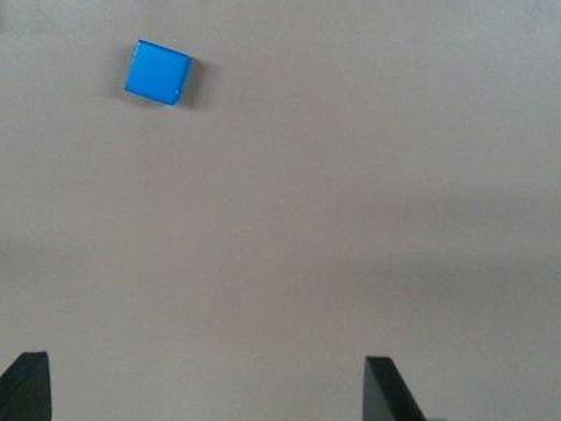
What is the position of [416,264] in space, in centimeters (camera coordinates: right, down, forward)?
(15.1, 5.9, 61.1)

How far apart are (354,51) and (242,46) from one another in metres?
0.115

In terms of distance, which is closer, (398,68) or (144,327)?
(398,68)

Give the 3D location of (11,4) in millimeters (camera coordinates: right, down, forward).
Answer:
(-272, -209, 511)

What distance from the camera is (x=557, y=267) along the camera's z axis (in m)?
0.622

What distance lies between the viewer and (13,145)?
21.58 inches

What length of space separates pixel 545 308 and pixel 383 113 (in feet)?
0.972

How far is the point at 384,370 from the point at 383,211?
1.511ft

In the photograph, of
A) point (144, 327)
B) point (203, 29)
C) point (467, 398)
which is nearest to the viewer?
point (203, 29)

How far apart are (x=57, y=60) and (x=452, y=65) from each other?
40.9cm

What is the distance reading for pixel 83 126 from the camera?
0.548m

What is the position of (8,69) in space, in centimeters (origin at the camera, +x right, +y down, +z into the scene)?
(-28.2, -14.6, 52.8)

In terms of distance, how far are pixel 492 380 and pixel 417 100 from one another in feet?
1.129

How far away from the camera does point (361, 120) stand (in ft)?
1.852

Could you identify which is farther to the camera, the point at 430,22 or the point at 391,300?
the point at 391,300

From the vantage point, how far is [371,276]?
61.1 cm

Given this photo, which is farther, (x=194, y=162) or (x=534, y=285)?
(x=534, y=285)

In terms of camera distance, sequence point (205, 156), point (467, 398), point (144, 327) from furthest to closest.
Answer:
point (467, 398) > point (144, 327) > point (205, 156)

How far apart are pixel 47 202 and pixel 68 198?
2.4 centimetres

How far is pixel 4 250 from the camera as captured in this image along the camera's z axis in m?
0.578

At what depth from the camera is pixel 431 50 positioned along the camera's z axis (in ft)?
1.804

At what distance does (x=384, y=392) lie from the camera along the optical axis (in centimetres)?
13.0

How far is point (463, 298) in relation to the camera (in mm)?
625
